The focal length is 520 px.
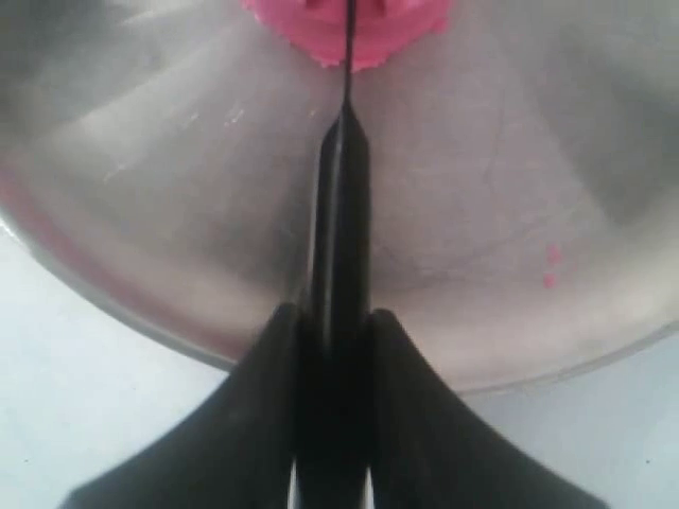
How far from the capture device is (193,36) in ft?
0.43

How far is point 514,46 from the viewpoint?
130mm

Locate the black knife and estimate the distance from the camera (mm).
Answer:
(342, 190), 121 mm

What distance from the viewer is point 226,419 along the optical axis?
0.08 meters

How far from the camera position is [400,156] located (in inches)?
5.22

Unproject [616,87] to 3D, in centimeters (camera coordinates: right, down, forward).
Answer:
(6.9, -3.6, 13.1)

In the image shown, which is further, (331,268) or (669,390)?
(669,390)

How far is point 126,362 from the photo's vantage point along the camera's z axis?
0.15 meters

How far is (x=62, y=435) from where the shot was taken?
15.6 cm

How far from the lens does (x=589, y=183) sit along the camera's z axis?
133 millimetres

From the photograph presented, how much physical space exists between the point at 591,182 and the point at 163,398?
0.13m

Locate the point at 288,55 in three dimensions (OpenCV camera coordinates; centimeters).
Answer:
(-1.2, -4.4, 13.1)

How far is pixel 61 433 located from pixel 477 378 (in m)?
0.12

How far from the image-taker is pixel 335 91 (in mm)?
132

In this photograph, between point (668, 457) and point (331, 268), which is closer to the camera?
point (331, 268)

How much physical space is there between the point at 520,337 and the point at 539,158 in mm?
45
